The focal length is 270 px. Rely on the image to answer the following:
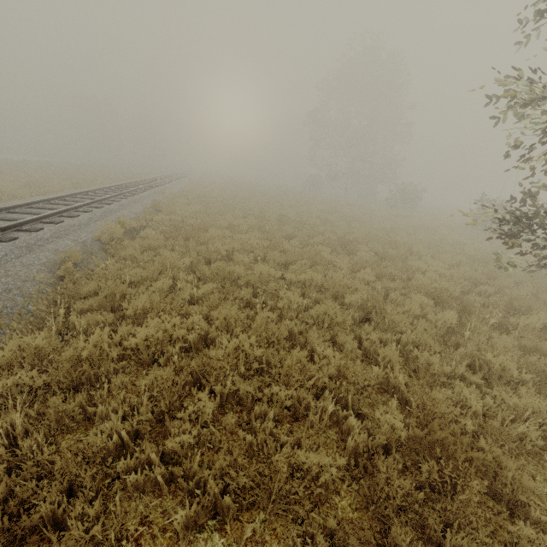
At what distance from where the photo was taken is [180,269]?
717 centimetres

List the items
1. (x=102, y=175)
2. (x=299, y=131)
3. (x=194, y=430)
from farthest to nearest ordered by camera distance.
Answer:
1. (x=299, y=131)
2. (x=102, y=175)
3. (x=194, y=430)

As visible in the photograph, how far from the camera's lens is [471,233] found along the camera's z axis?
19.0 meters

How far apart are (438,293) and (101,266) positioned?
905cm

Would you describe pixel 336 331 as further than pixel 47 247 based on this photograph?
No

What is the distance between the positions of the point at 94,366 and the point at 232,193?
2269cm

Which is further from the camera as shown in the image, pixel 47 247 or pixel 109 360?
pixel 47 247

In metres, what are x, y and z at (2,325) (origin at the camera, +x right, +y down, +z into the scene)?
(-4.25, 0.81, 4.29)

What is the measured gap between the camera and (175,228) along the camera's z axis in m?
11.6

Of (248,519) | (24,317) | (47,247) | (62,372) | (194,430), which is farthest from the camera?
(47,247)

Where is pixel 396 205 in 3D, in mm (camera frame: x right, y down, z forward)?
(13299, -7368, 29656)

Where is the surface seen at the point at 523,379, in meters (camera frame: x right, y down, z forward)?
(3.90, 1.64, 4.26)

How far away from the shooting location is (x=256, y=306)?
6262mm

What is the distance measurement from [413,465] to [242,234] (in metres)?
8.69

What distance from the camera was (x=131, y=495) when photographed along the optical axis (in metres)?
2.60

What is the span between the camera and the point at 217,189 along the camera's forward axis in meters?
27.4

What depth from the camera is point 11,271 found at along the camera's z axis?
5566 millimetres

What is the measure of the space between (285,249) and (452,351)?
21.2 feet

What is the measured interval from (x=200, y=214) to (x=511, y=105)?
12.3 meters

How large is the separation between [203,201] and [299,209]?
7020mm

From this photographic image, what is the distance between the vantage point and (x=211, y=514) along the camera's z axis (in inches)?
101

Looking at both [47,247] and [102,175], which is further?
[102,175]
